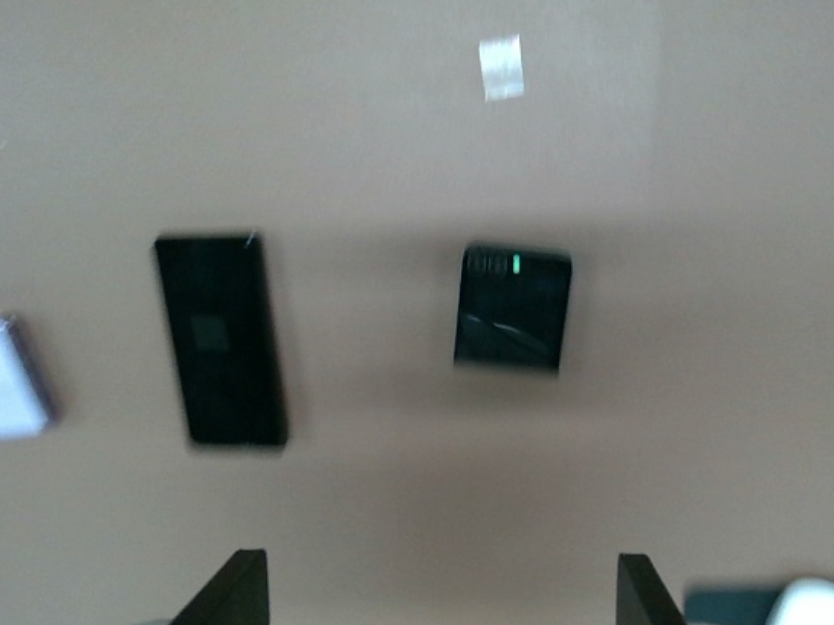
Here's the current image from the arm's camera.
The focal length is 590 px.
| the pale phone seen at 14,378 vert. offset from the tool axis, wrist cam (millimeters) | up 16 |
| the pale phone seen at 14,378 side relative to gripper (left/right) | left |
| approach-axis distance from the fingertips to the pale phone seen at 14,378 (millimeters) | 248 |
